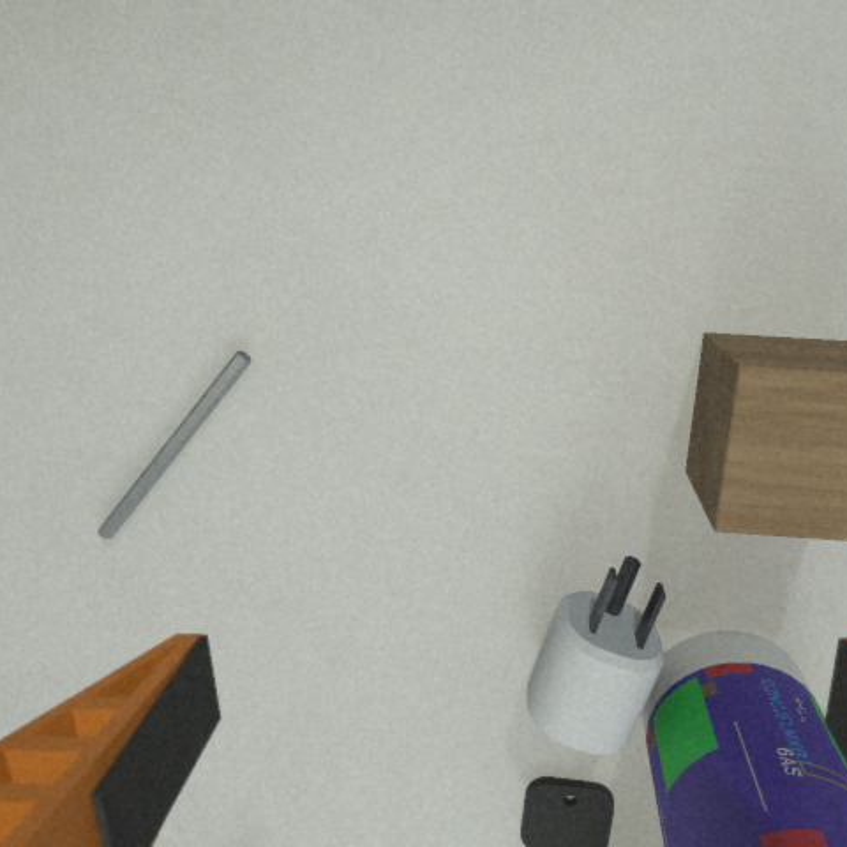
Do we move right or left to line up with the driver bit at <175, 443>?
left

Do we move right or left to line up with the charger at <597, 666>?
right

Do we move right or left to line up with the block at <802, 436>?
right

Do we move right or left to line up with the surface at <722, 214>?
right

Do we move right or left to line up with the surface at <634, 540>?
right

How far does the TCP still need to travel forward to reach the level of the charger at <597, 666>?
approx. 5.8 cm

